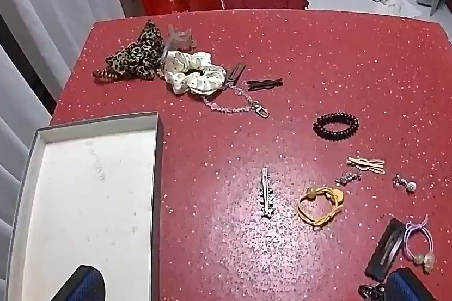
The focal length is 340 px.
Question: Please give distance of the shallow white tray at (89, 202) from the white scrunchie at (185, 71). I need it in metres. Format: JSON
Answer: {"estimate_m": 0.248}

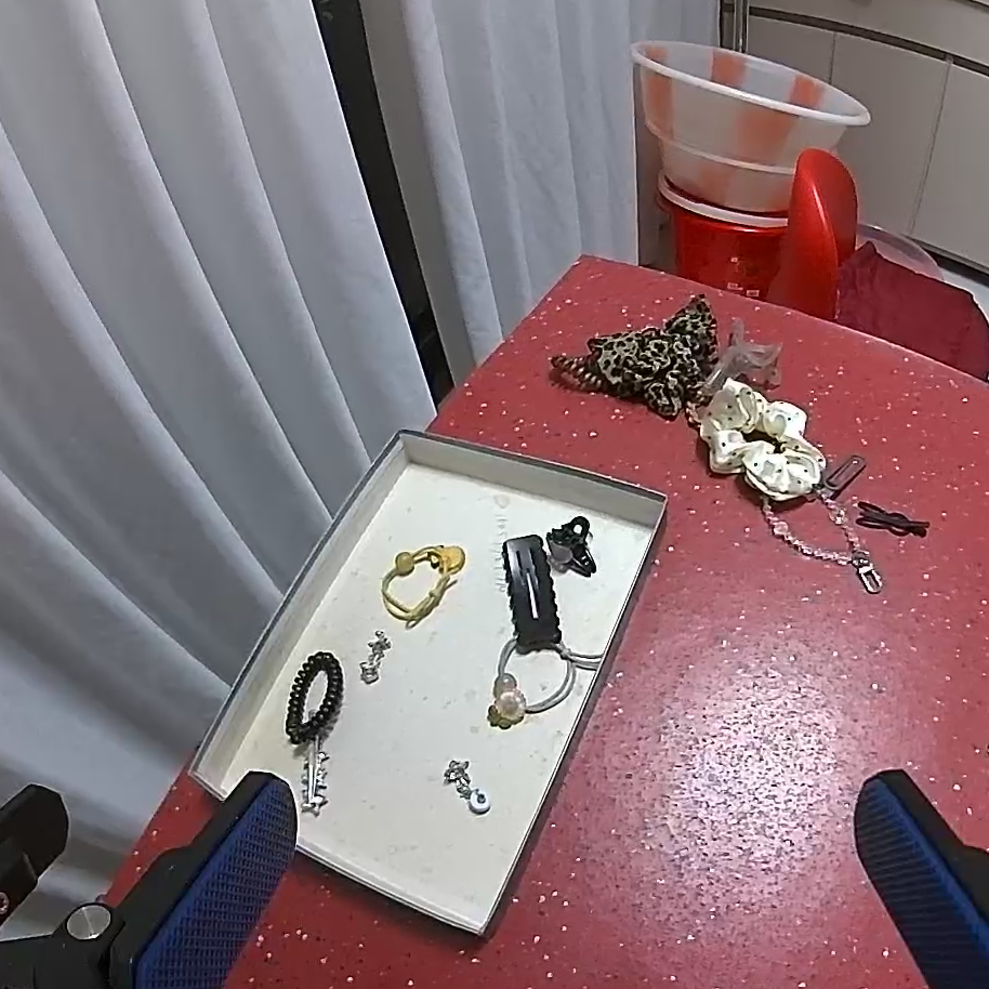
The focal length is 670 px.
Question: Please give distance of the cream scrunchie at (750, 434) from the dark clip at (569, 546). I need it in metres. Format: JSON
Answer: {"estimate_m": 0.171}

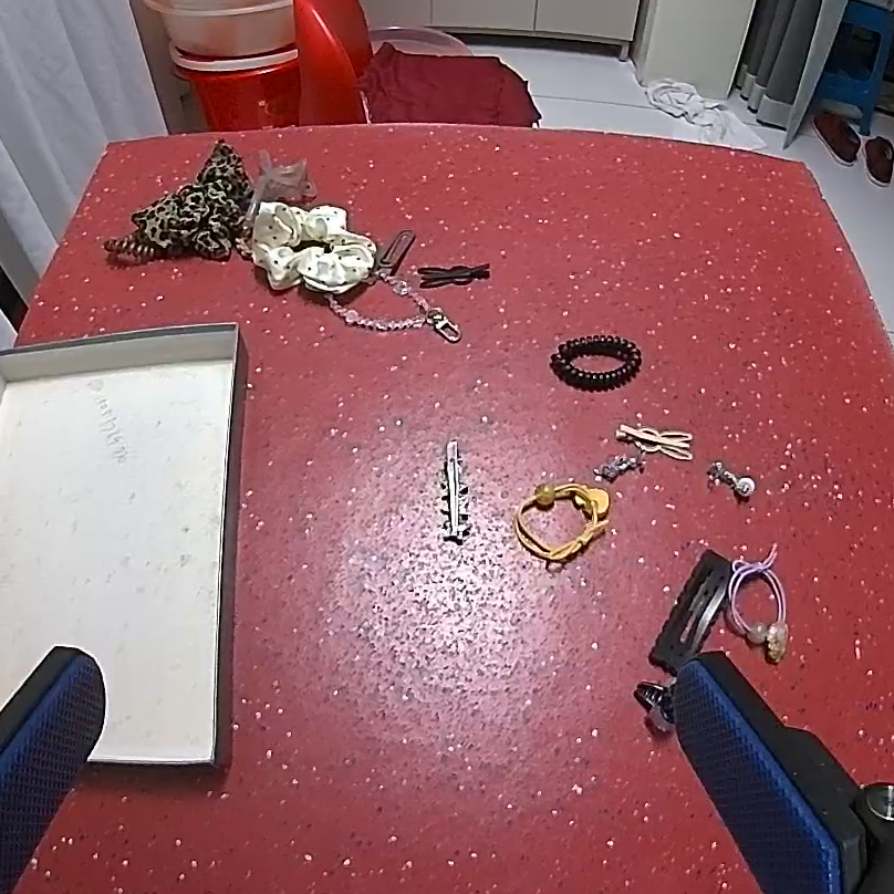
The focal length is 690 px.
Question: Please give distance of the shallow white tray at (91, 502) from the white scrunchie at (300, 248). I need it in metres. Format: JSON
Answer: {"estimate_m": 0.251}

